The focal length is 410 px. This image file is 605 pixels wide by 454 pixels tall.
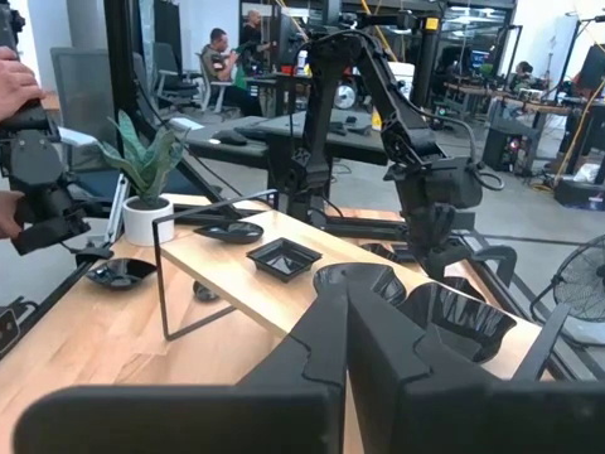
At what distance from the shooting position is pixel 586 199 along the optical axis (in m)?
3.629

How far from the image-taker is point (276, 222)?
0.586 m

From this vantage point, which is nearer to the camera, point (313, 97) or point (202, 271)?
point (202, 271)

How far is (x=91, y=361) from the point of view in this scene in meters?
0.510

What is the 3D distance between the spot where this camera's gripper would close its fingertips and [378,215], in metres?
0.936

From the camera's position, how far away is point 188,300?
641 millimetres

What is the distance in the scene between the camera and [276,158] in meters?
1.288

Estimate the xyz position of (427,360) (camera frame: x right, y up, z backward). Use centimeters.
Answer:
(2.0, -2.1, -6.5)

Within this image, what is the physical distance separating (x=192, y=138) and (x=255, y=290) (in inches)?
42.21

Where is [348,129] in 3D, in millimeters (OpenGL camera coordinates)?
(145, 309, -1296)

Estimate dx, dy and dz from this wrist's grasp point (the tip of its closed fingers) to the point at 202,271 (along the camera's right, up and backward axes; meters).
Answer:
(-0.121, -0.030, -0.339)

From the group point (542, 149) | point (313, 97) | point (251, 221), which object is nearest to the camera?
point (251, 221)

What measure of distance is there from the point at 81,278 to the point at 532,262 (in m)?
2.805

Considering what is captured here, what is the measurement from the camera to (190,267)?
45.7 cm

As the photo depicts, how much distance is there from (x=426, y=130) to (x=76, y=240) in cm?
69.8

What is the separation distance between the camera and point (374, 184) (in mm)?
3756

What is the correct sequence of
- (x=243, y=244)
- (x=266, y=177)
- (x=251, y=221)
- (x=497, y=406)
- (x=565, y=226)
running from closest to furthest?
1. (x=497, y=406)
2. (x=243, y=244)
3. (x=251, y=221)
4. (x=266, y=177)
5. (x=565, y=226)

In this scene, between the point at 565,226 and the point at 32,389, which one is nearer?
the point at 32,389

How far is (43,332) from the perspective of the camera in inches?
21.69

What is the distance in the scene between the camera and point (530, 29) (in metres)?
4.633

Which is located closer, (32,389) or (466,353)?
(466,353)

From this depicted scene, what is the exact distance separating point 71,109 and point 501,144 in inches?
168.82

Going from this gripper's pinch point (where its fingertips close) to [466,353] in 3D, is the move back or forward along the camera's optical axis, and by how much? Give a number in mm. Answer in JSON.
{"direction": "forward", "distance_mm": 244}

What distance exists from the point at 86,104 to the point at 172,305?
1.801 meters

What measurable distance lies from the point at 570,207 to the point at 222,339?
4088 mm

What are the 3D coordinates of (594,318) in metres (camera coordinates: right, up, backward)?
(1.413, -0.442, -1.941)

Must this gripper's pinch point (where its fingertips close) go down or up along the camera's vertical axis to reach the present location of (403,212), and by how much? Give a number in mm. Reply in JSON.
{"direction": "up", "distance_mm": 43}
